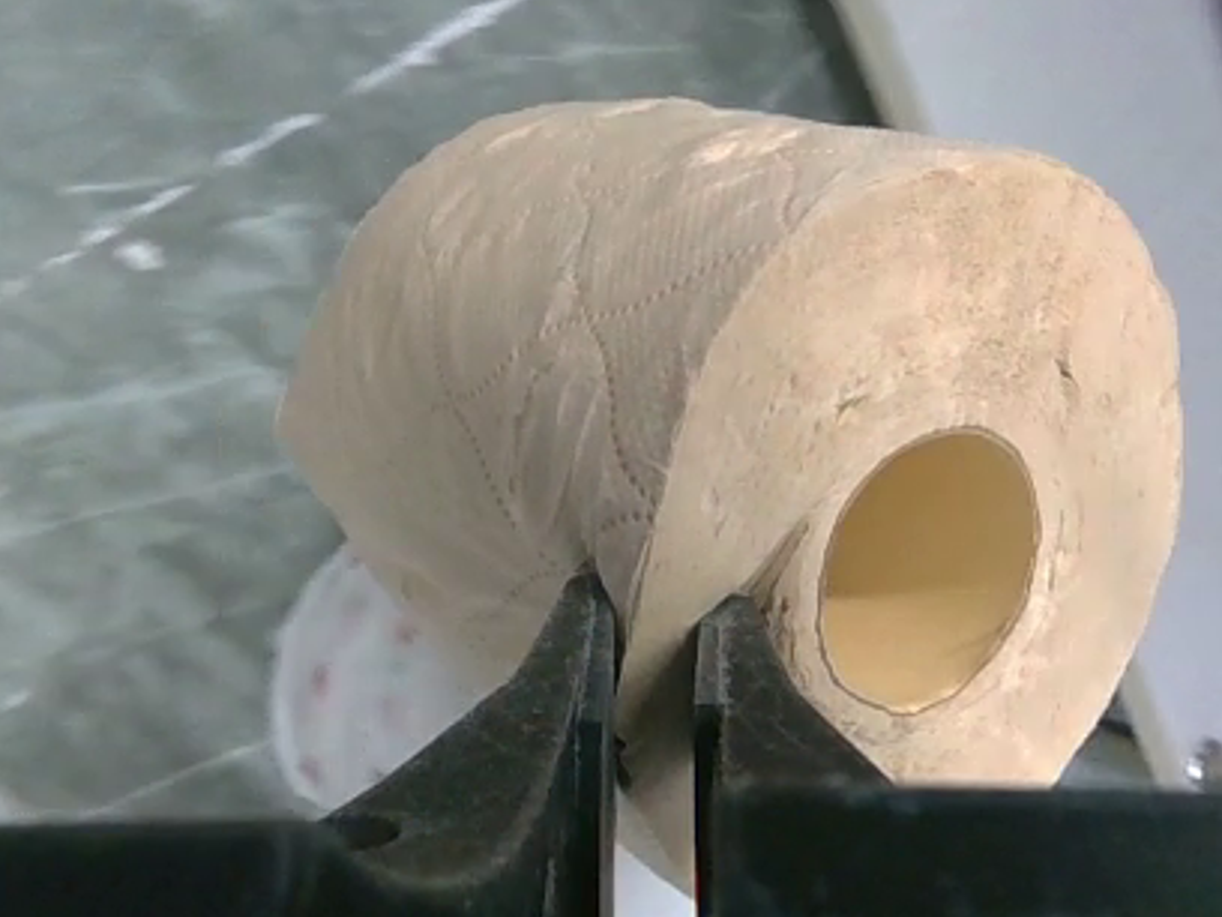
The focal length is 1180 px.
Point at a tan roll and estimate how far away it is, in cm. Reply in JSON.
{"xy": [852, 376], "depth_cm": 14.3}
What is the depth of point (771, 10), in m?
0.437
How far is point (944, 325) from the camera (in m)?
0.149
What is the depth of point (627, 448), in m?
0.138
